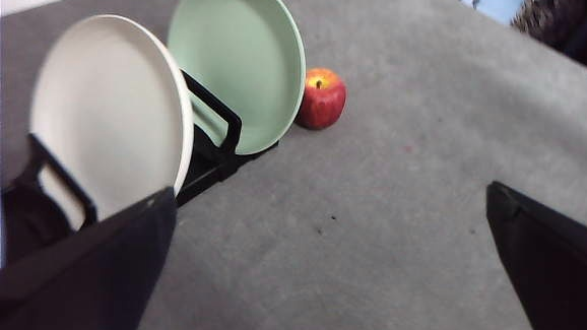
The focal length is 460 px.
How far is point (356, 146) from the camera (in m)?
0.605
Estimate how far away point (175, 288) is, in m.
0.423
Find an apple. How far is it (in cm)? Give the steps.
Location: (323, 100)
Edge pixels: (316, 129), (329, 70)
Size in the image = √((329 − 316)² + (129 − 70)²) = 60 px
Physical size ≈ 7.8 cm
Distance = focal length × physical size / size in the image = 460 × 7.8 / 60 = 59.8 cm
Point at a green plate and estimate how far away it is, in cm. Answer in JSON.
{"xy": [234, 39], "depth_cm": 53.6}
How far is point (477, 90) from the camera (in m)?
0.756
